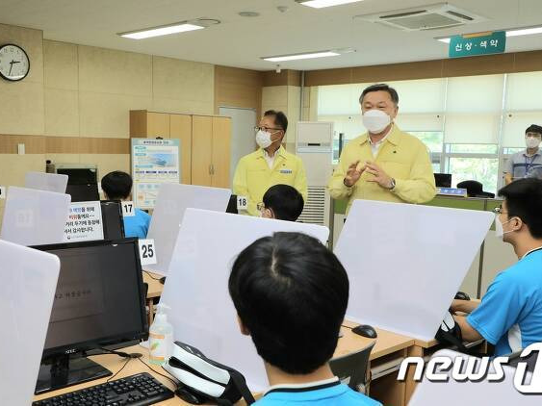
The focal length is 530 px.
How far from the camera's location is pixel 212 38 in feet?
22.6

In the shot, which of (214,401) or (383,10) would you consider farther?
(383,10)

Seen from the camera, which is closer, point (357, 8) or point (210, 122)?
point (357, 8)

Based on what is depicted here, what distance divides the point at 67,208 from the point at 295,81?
8008 millimetres

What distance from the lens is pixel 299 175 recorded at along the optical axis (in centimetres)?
384

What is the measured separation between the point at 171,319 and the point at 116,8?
436 centimetres

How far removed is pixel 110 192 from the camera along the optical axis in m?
3.34

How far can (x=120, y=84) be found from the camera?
26.6 feet

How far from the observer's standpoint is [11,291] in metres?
1.08

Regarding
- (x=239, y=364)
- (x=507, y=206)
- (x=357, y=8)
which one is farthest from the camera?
(x=357, y=8)

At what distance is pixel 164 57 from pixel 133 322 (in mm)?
7523

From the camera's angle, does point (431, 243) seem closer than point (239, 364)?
No

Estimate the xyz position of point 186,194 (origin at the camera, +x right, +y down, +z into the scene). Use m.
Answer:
(-0.50, -0.05, 3.09)

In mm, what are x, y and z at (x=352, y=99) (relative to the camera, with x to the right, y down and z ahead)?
(1482, -1875, 9573)

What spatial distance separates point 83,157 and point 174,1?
3516 mm

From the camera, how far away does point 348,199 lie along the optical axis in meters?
3.22

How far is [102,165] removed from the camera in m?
8.06

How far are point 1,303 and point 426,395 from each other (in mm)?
860

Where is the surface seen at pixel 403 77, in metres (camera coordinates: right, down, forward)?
(2.20, -2.09, 8.78)

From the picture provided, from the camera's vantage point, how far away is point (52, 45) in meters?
7.23

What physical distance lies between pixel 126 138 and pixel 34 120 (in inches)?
74.8

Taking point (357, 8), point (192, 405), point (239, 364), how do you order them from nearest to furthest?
point (192, 405), point (239, 364), point (357, 8)

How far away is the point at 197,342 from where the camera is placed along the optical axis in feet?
5.95
